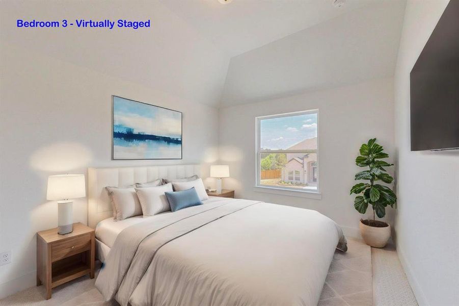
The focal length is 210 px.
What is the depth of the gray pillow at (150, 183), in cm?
298.4
